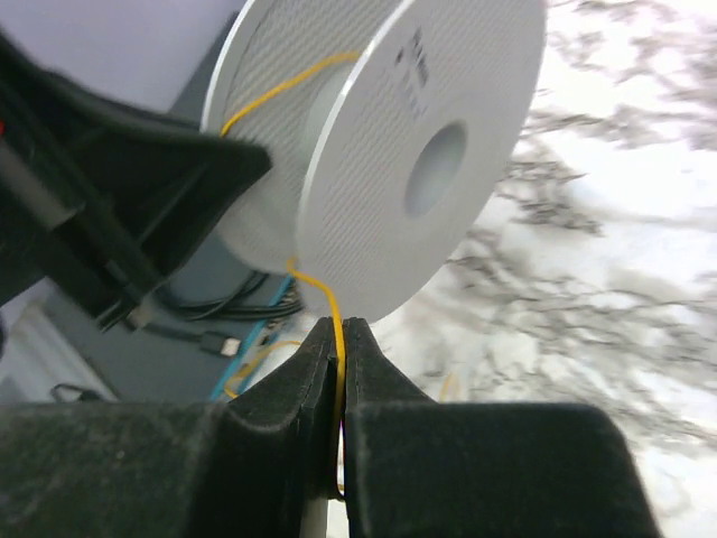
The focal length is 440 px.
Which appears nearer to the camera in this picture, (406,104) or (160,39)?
(406,104)

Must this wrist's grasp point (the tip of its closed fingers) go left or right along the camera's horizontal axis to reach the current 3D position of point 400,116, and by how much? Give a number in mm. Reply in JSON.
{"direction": "right", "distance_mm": 21}

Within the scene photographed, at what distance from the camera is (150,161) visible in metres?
0.160

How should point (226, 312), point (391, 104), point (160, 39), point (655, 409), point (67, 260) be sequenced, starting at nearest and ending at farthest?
point (67, 260) → point (391, 104) → point (655, 409) → point (226, 312) → point (160, 39)

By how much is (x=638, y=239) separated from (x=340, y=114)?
0.307 metres

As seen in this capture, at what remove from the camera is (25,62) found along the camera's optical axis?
11.2cm

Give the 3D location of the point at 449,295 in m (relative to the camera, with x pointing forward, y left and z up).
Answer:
(0.397, -0.080, -0.022)

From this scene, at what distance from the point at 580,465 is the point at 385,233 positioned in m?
0.182

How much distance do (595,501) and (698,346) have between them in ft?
1.214

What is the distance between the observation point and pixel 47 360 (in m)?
0.576

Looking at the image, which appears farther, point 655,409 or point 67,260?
point 655,409

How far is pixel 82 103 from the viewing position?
0.126 metres

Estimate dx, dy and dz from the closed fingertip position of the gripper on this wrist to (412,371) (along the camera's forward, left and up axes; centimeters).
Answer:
(24.3, -5.2, -7.0)

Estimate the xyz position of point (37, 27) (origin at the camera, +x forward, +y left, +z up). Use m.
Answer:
(0.488, 0.363, 0.274)

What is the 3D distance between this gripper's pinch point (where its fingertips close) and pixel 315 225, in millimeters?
44

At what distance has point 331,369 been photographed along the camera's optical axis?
104mm

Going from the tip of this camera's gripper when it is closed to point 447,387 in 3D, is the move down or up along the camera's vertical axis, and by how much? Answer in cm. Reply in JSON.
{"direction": "down", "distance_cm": 8.0}

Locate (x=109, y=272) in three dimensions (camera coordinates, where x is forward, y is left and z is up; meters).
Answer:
(0.152, 0.088, -0.001)

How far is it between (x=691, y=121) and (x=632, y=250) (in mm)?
120

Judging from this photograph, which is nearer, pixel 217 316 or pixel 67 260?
pixel 67 260

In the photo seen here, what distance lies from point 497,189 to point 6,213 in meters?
0.370

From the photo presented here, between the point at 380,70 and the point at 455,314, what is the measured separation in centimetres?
27.5

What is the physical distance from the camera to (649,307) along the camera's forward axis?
1.099 ft

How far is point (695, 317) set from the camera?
322 mm

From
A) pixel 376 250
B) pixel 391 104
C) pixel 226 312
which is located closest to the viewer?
pixel 391 104

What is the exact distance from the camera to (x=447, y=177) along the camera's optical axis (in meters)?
0.238

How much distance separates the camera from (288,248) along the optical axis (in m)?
0.257
